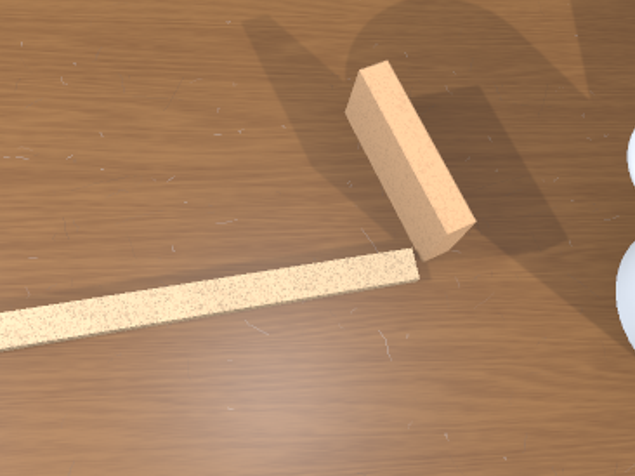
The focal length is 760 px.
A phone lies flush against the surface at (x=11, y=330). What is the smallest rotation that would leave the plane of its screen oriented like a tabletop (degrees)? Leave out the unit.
0
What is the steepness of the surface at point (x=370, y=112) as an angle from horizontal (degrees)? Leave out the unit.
89
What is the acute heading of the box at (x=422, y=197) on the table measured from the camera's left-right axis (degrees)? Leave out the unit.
65
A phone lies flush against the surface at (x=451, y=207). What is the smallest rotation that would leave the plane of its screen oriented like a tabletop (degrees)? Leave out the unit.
0
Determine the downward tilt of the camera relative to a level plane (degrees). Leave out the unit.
71
